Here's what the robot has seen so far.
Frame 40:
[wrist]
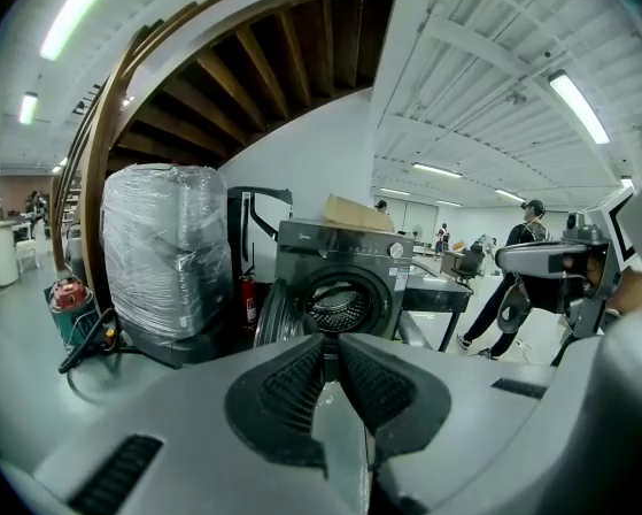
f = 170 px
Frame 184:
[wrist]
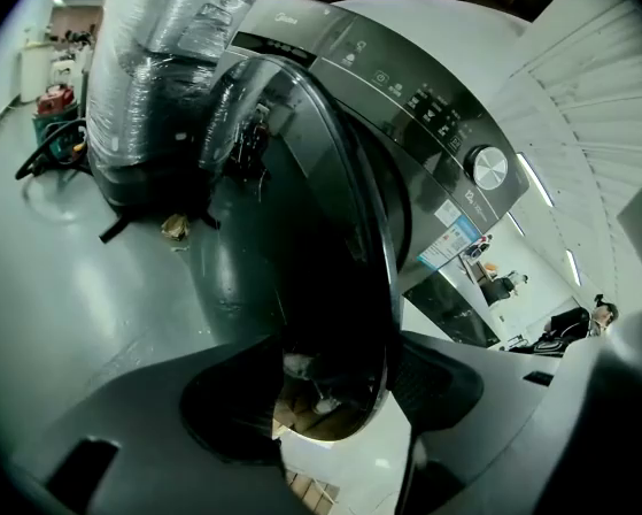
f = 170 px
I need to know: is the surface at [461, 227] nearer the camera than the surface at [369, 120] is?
No.
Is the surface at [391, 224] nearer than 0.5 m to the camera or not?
Yes.
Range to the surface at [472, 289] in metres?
The camera is 0.58 m from the surface at [472, 289].
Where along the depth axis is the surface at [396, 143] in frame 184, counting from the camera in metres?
The surface at [396, 143] in frame 184 sits about 0.20 m away.
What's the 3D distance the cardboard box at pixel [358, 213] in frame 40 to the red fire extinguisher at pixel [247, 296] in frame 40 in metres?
Estimated: 1.00 m.
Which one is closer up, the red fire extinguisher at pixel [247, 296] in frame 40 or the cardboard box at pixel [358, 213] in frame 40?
I'd say the red fire extinguisher.
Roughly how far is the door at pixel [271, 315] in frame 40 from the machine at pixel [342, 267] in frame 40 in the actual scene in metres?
About 0.41 m.
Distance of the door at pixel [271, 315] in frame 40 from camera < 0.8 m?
Yes.
